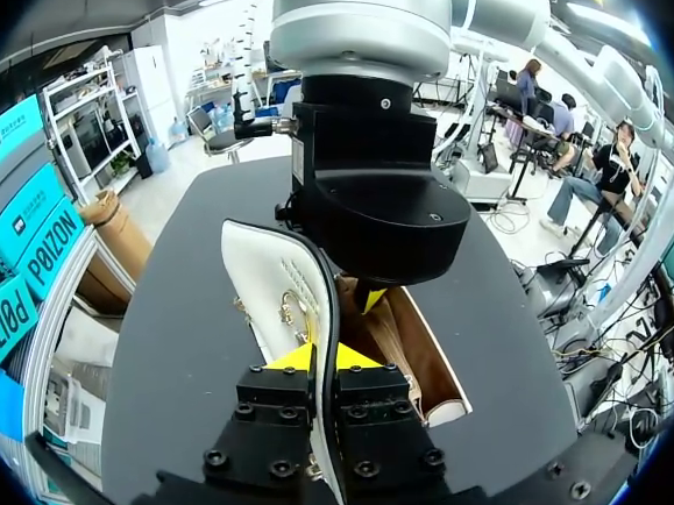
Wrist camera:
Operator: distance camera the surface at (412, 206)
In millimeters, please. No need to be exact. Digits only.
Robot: 94
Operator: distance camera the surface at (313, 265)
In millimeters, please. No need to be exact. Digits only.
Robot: 115
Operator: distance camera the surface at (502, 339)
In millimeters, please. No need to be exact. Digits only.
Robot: 272
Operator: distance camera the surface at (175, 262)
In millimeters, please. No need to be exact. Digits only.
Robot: 388
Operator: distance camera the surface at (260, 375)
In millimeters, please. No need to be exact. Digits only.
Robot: 83
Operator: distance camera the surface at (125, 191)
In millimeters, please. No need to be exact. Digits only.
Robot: 2441
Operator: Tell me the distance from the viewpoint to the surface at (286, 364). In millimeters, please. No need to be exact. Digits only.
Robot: 94
